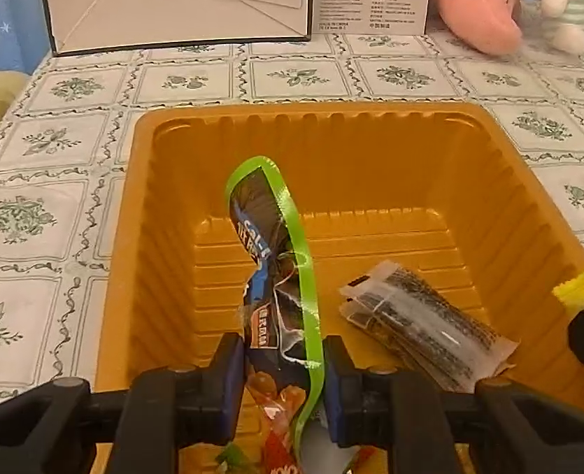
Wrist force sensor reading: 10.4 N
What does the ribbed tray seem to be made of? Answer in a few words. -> Molded plastic
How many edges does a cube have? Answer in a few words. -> Twelve edges
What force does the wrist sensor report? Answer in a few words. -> 10.4 N
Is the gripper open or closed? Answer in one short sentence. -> The gripper is closed on a packet.
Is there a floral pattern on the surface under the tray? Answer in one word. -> Yes
From the camera, how far is the floral tablecloth at (19, 219)? Use m. Leave out the unit. -> 0.311
